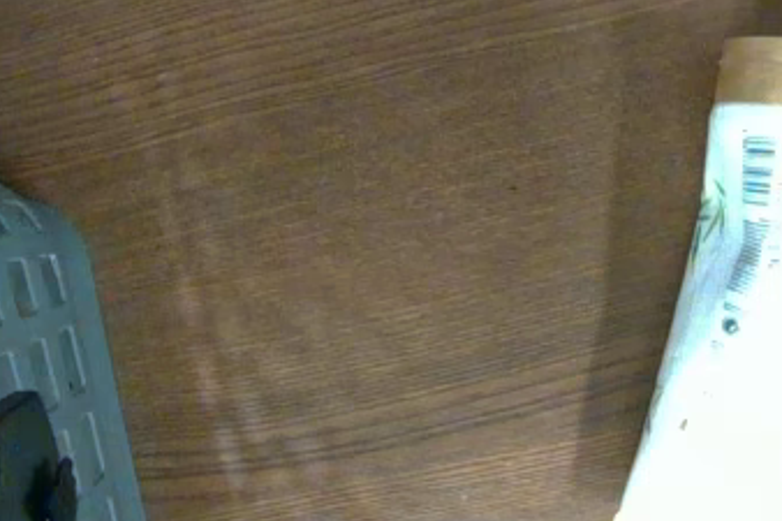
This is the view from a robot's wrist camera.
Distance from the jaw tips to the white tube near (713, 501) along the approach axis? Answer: 14.5 cm
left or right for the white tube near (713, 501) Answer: Right
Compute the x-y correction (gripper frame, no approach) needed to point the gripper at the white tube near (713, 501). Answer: Right by 11.7 cm, then down by 18.8 cm
